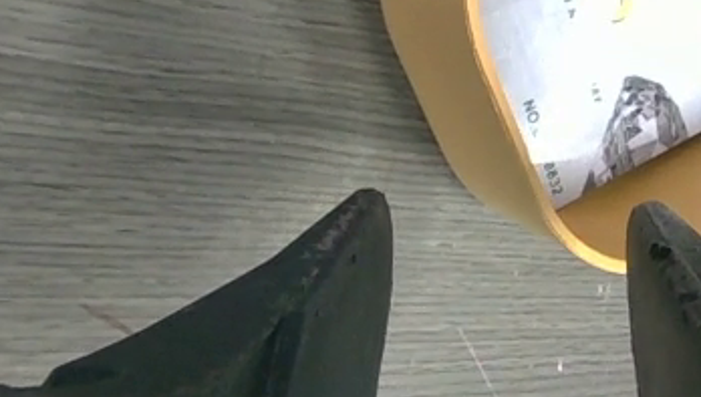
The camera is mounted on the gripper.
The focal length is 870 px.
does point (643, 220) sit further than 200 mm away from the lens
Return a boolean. false
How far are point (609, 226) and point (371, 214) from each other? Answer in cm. 7
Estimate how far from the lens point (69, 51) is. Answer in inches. 6
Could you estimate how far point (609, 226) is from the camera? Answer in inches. 7
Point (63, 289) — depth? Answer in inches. 7
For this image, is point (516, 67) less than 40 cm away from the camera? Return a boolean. true
